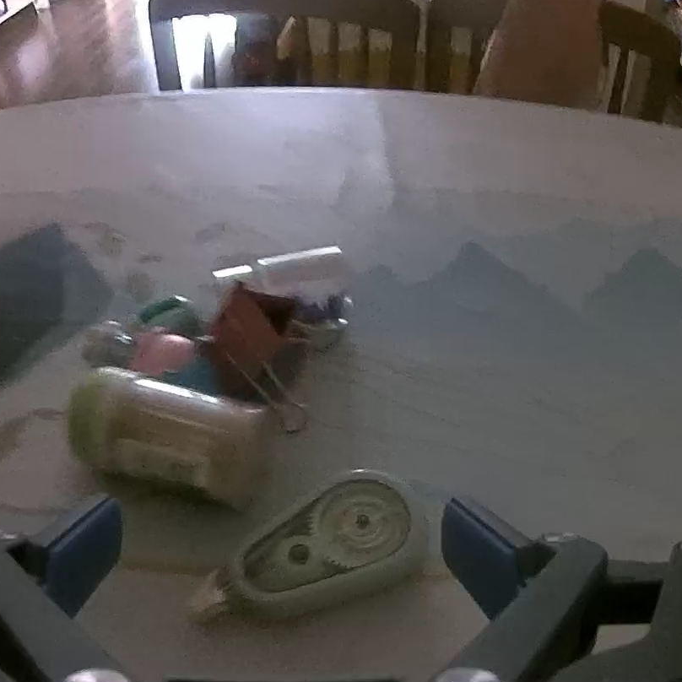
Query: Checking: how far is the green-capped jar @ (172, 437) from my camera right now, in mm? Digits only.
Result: 247
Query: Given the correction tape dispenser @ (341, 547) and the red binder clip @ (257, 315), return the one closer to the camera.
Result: correction tape dispenser
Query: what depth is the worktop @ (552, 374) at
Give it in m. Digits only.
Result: 0.315
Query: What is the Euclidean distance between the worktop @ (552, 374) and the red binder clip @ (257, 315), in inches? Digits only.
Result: 6.4
